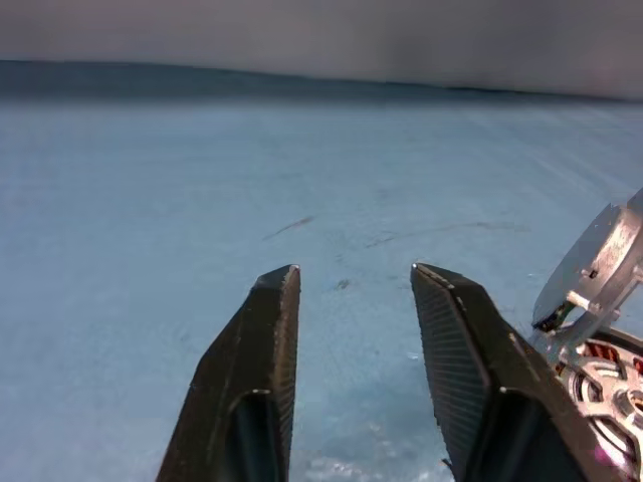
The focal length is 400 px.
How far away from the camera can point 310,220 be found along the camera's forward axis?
293 mm

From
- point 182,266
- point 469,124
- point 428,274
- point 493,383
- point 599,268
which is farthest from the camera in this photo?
point 469,124

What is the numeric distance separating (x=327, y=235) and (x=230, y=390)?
0.22 metres

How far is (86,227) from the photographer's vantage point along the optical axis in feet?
0.82

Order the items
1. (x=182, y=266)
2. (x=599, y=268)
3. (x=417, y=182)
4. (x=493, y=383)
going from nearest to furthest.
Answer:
(x=493, y=383) → (x=599, y=268) → (x=182, y=266) → (x=417, y=182)

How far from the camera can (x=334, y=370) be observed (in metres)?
0.20

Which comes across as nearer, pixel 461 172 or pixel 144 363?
pixel 144 363

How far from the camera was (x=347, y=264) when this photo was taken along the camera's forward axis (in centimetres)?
26.0

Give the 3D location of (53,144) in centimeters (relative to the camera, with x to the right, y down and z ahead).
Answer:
(-21.6, -8.1, 31.6)

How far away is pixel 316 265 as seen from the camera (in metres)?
0.26

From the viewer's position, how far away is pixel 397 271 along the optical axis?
26.2 centimetres

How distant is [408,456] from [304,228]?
16.2 centimetres

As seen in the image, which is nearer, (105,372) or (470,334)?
(470,334)

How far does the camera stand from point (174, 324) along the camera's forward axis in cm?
20.3

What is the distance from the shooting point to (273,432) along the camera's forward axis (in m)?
0.07

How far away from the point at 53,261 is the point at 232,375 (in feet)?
0.69

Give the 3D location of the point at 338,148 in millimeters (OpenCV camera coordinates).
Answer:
(17, -95, 392)

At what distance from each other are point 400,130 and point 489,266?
8.88 inches

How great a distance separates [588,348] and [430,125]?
1.140ft

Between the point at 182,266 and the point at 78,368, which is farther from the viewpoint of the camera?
the point at 182,266

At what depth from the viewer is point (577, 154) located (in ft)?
1.57

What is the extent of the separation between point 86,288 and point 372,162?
265 mm

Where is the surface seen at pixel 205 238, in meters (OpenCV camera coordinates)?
(-0.075, -0.003, 0.258)
